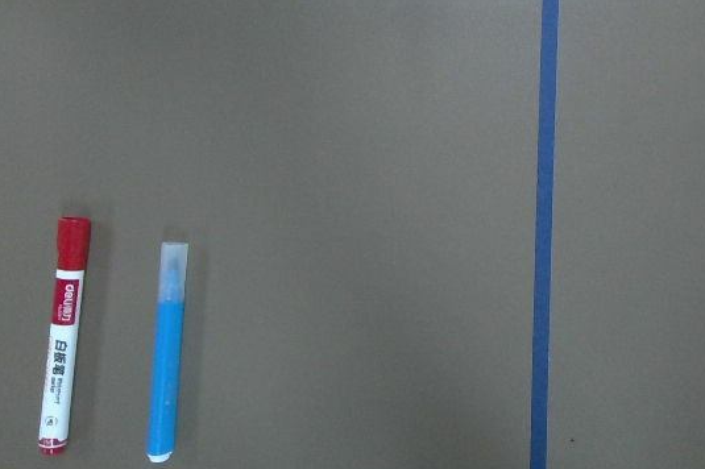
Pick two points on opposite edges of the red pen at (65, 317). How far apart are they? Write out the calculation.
Real size ~ 14.2 cm
Opposite edges: (53, 453), (75, 218)
Apparent size = sqrt((75 - 53)**2 + (453 - 218)**2) = 236 px
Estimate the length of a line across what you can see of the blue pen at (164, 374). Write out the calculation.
Real size ~ 13.3 cm
Opposite edges: (159, 462), (174, 242)
Apparent size = sqrt((174 - 159)**2 + (462 - 242)**2) = 221 px
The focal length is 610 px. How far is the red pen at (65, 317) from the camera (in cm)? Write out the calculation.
Distance from the camera = focal length * real size / apparent size = 610 * 14.2 / 236 = 36.7 cm
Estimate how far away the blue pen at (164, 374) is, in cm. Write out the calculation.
Distance from the camera = focal length * real size / apparent size = 610 * 13.3 / 221 = 36.7 cm
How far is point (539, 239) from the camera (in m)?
0.376
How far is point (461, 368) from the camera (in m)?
0.377
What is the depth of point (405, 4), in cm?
37.2
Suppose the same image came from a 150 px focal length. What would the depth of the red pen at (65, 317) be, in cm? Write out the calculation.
Distance from the camera = focal length * real size / apparent size = 150 * 14.2 / 236 = 9.0 cm
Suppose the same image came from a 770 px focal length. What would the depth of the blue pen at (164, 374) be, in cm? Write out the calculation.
Distance from the camera = focal length * real size / apparent size = 770 * 13.3 / 221 = 46.3 cm
